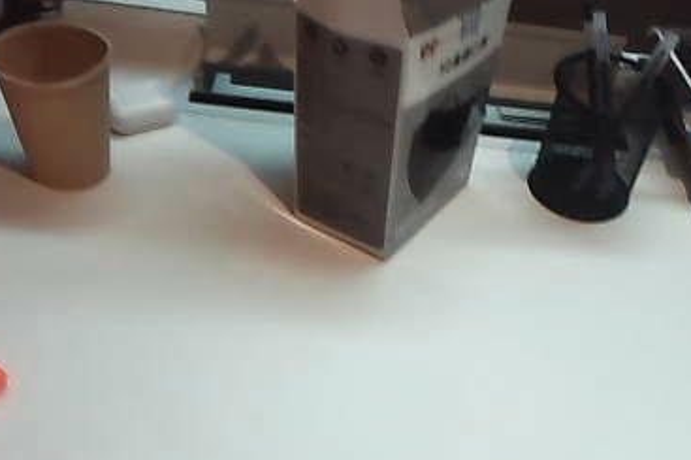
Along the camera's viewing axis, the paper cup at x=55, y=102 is 0.54 m out.
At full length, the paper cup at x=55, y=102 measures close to 0.11 m.
